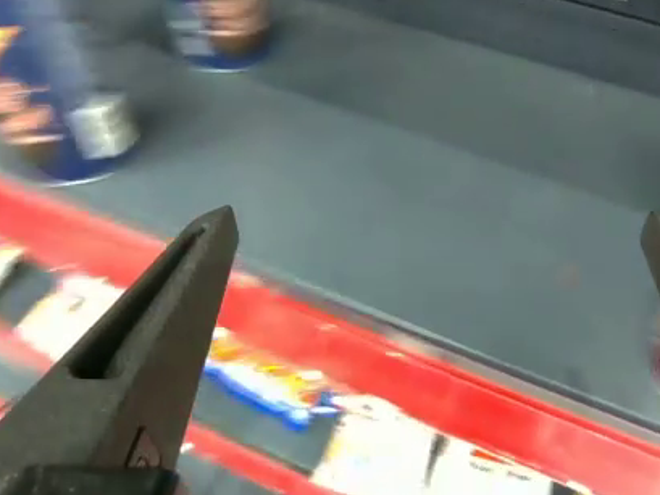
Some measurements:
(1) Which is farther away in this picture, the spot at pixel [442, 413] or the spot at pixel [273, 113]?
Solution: The spot at pixel [273, 113]
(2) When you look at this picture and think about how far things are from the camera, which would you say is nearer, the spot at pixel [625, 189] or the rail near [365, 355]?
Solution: The rail near [365, 355]
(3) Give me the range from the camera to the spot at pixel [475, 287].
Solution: 27.9 cm
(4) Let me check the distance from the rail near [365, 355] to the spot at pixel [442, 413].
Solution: 4.8 cm
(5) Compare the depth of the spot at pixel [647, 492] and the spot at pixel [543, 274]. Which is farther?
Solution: The spot at pixel [543, 274]
